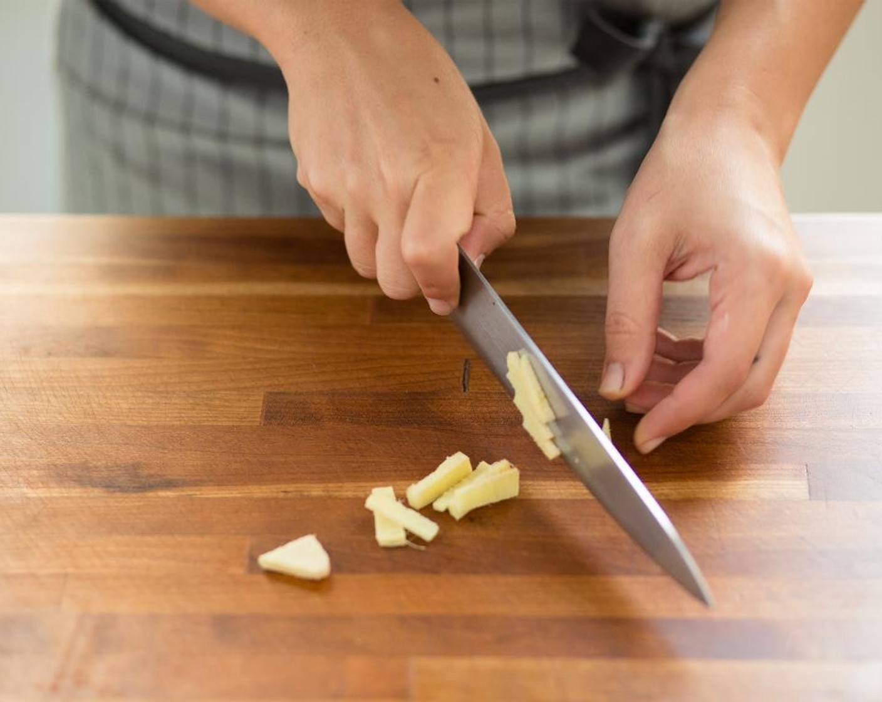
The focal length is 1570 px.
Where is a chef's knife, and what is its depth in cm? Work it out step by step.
Pixel: (575, 432)
Opposite edges: (461, 252), (710, 604)
Span in pixels = √((710 − 461)² + (604 − 252)²) = 431 px
True span ≈ 18.0 cm
Depth = focal length × true span ÷ span in pixels = 1570 × 18.0 ÷ 431 = 65.6 cm
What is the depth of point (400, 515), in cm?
65.6
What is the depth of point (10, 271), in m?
0.803
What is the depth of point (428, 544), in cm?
65.3
